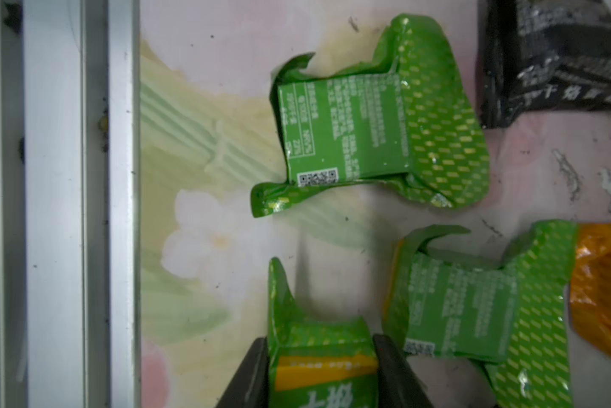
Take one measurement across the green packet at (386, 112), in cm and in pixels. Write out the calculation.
Actual span: about 6.8 cm
Opposite edges: (276, 118), (472, 109)
Apparent span = sqrt((472 - 276)^2 + (118 - 109)^2) = 196 px
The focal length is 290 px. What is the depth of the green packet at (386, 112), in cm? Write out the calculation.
Depth = focal length * actual span / apparent span = 290 * 6.8 / 196 = 10.1 cm
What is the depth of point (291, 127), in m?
0.091
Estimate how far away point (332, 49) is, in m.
0.110
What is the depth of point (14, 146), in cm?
10.6
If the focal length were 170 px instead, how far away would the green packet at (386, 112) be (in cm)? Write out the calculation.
Depth = focal length * actual span / apparent span = 170 * 6.8 / 196 = 5.9 cm
